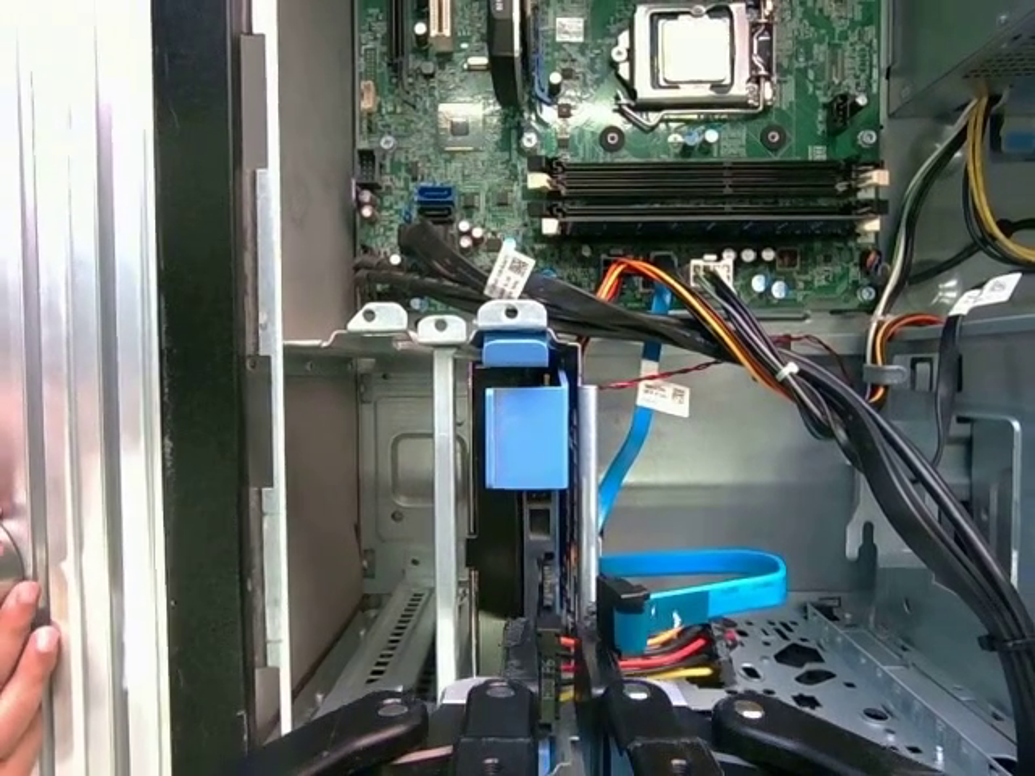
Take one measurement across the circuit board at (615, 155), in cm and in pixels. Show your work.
Physical span: about 23.7 cm
Edge pixels: (364, 155), (878, 155)
Apparent span = 878 - 364 = 514 px
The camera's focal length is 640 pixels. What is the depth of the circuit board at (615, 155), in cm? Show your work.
Distance from the camera = focal length * physical span / apparent span = 640 * 23.7 / 514 = 29.5 cm
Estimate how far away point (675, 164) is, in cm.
29.1
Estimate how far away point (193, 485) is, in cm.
14.8
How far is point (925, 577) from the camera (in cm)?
27.4
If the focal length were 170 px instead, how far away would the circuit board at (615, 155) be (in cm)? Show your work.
Distance from the camera = focal length * physical span / apparent span = 170 * 23.7 / 514 = 7.8 cm
